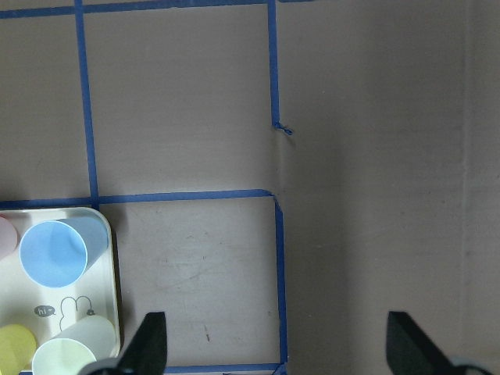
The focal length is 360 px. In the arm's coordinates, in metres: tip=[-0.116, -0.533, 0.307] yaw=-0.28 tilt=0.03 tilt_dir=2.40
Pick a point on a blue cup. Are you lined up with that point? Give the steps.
Blue cup: pixel (52, 251)
Going straight down, the gripper lands at: (267, 210)
Gap right in the image ≈ -0.265 m
Gap up in the image ≈ -0.045 m
Image right, in the arm's axes = (cos(yaw), sin(yaw)) = (cos(-0.28), sin(-0.28)) = (0.961, -0.276)
Image up, in the arm's axes = (-sin(yaw), cos(yaw)) = (0.276, 0.961)
Move = gap right × image right + gap up × image up = -0.265 × (0.961, -0.276) + (-0.045) × (0.276, 0.961) = (-0.267, 0.030) m
New position = tip + move = (-0.116, -0.533) + (-0.267, 0.030) = (-0.383, -0.503) m
Distance to move = √((-0.267)² + 0.030²) = 0.269 m
Lined up (within 0.02 m)? 0.269 ≥ 0.02, so no
